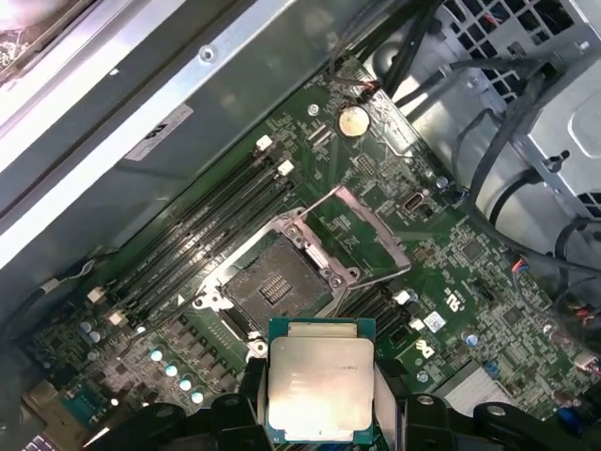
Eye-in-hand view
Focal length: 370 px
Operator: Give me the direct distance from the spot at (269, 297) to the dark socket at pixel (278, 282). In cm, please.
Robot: 1.3 cm
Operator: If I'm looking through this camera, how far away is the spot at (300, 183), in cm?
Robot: 25.5 cm
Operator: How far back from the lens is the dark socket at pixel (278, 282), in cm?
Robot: 25.8 cm
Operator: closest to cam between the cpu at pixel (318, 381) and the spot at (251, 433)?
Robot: the spot at (251, 433)
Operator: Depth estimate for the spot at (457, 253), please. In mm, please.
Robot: 264 mm
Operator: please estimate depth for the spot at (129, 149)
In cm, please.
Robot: 10.4 cm
